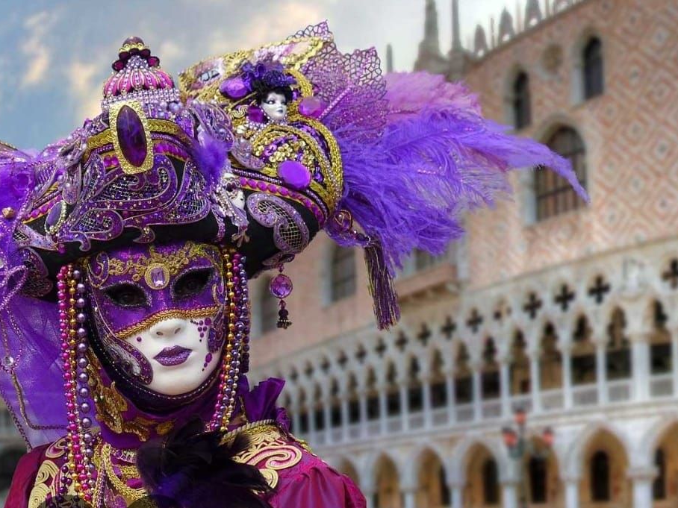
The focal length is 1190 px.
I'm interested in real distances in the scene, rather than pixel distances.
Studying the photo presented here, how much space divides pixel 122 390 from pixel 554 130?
12254mm

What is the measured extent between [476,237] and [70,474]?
506 inches

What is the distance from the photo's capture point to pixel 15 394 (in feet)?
4.75

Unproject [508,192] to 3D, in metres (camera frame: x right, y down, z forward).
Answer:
(0.22, -0.08, 1.53)

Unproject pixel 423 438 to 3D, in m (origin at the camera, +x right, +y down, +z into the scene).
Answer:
(1.05, 2.31, 14.88)

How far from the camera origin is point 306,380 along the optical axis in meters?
17.9

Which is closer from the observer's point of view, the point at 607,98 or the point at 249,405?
the point at 249,405

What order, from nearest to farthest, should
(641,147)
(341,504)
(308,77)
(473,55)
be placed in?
(341,504), (308,77), (641,147), (473,55)

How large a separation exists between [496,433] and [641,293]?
270cm

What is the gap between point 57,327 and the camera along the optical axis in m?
1.41

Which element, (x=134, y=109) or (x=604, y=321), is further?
(x=604, y=321)

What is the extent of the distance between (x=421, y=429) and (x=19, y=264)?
13.9 m

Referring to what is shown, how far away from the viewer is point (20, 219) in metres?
1.31

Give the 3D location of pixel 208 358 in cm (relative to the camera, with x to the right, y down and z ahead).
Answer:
(-14, 11, 131)

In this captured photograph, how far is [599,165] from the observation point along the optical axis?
12.3m

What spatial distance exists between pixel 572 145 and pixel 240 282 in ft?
39.7

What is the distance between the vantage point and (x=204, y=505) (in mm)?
1118

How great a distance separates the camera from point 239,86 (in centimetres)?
141

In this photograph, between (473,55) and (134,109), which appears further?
(473,55)

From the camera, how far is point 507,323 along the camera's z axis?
44.2 feet

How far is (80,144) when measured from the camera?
1.29 m

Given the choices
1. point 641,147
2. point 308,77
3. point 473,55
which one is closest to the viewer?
point 308,77

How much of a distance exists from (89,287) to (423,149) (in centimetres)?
44
